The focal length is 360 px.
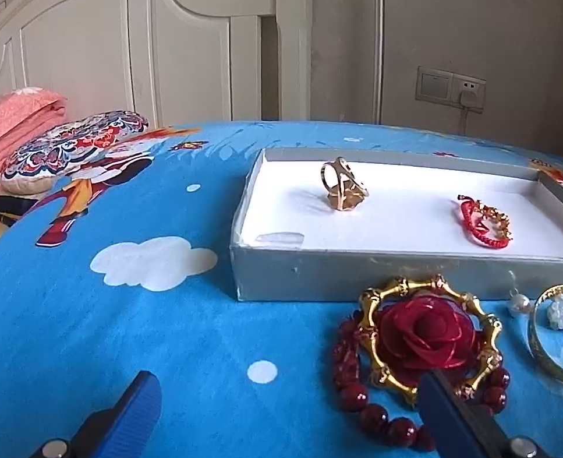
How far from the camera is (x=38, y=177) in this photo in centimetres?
59.1

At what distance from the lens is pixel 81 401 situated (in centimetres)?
12.7

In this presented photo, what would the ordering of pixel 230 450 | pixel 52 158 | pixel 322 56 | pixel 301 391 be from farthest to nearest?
1. pixel 322 56
2. pixel 52 158
3. pixel 301 391
4. pixel 230 450

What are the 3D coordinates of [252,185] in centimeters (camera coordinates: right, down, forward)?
(-2.1, -3.2, 25.8)

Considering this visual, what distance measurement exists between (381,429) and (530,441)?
0.064 meters

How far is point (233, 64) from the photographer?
862 millimetres

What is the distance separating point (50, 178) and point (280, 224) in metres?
0.585

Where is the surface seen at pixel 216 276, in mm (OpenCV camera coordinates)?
(-38, 27, 207)

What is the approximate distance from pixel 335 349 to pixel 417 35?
0.859m

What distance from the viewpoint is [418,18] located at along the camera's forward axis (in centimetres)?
72.5

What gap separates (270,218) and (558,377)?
21.1 centimetres

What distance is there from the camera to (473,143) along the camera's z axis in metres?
0.514

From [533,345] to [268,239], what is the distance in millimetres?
171

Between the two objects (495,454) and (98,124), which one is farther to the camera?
(98,124)

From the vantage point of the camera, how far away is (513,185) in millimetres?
316

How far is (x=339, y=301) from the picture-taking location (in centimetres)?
18.3

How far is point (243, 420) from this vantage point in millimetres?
124

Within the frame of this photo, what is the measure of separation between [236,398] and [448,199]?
0.820 feet

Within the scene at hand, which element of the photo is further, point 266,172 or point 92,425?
point 266,172

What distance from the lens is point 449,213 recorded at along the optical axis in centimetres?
27.2

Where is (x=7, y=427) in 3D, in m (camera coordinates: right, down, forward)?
(-0.127, 0.084, 0.108)

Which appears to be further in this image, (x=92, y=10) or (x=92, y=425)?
(x=92, y=10)

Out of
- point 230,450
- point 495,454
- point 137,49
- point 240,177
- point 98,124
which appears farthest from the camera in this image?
point 137,49
